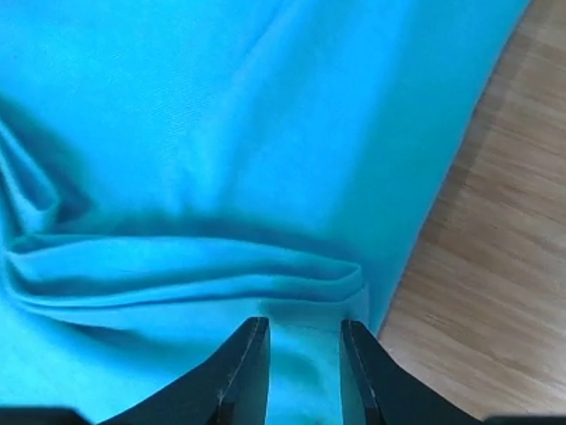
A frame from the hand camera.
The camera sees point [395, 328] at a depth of 6.3 inches.
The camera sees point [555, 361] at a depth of 5.6 inches.
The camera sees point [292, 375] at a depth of 6.4 inches.
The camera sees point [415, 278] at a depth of 6.1 inches.
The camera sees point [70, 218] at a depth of 7.2 inches.
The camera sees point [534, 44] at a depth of 5.2 inches.
